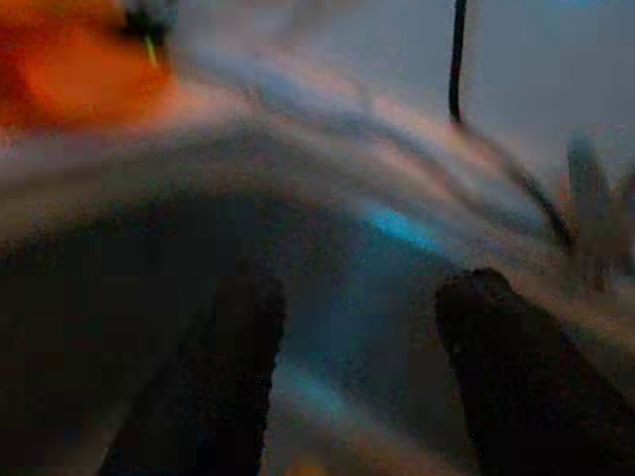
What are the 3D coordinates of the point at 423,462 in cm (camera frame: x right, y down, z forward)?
(7.8, 16.7, 34.6)

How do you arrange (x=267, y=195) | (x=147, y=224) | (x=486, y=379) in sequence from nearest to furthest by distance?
(x=486, y=379) < (x=147, y=224) < (x=267, y=195)

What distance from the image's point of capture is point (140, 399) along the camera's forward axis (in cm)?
6.4

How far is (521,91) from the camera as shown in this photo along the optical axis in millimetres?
336

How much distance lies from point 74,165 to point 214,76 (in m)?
0.22

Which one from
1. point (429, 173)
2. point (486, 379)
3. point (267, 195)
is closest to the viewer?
point (486, 379)

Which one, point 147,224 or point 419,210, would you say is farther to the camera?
point 419,210

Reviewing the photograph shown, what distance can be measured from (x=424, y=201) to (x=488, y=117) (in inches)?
3.06

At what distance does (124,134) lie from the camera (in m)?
0.30

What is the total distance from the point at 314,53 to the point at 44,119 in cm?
22.1

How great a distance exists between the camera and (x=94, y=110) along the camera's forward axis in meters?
0.29

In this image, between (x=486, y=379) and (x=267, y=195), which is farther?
(x=267, y=195)

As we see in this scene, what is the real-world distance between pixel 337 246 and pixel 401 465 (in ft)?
0.56

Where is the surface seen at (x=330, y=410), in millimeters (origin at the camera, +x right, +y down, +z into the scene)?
(9, 132, 360)

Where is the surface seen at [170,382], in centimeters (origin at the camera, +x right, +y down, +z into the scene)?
(-2.0, 2.0, 6.5)

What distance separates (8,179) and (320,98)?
257mm

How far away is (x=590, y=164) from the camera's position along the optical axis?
0.27 meters

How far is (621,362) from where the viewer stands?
27.5 centimetres

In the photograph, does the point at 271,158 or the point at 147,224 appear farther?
the point at 271,158

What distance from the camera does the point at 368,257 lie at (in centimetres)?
32.8

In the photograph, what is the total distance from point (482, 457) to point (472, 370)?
0.046 feet

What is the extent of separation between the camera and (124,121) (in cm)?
29.0

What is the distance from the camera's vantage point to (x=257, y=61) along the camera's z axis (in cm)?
43.0
